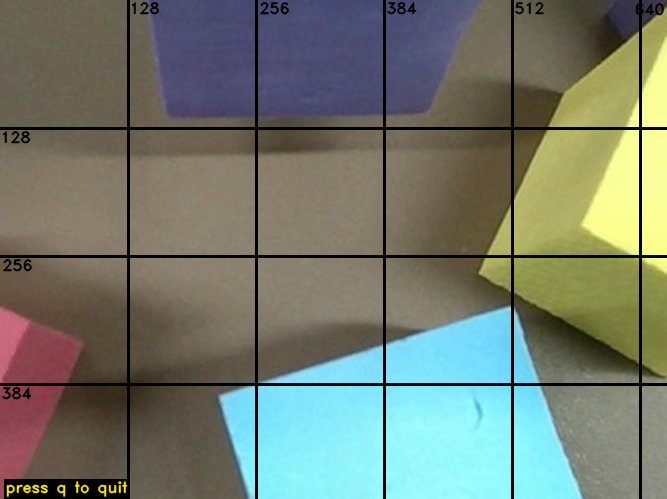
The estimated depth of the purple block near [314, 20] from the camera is 14.1 centimeters.
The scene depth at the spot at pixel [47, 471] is 19.5 centimeters.
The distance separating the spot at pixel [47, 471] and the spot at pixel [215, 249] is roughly 7.2 centimeters.
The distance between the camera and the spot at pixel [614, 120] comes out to 17.8 centimeters.
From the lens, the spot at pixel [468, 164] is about 22.8 centimeters away.
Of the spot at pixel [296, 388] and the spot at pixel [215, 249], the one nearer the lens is the spot at pixel [296, 388].
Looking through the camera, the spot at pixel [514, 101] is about 23.3 centimeters away.
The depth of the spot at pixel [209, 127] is 21.8 centimeters.
